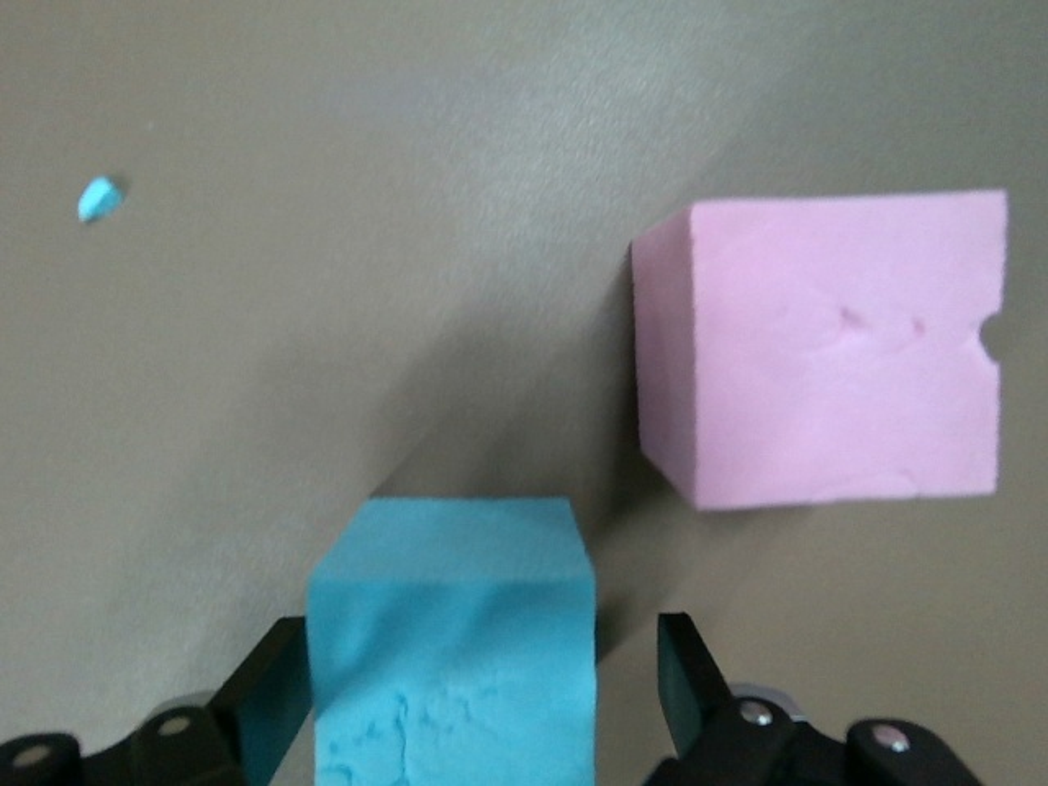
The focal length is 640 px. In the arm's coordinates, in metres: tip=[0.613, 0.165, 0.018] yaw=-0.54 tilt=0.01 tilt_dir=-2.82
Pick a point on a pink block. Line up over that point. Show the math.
Pink block: at (816, 369)
Spot straight below the gripper: (486, 626)
Offset right in the image ≈ 0.067 m
Offset up in the image ≈ 0.068 m
Image right, in the arm's axes = (cos(yaw), sin(yaw)) = (cos(-0.54), sin(-0.54)) = (0.858, -0.514)
Image up, in the arm's axes = (-sin(yaw), cos(yaw)) = (0.514, 0.858)
Move = offset right × image right + offset up × image up = 0.067 × (0.858, -0.514) + 0.068 × (0.514, 0.858) = (0.092, 0.024) m
Goal = tip + move = (0.613, 0.165) + (0.092, 0.024) = (0.705, 0.189) m
Length of the move = √(0.092² + 0.024²) = 0.095 m
Lined up to begin with (within 0.02 m)? 0.095 ≥ 0.02, so no
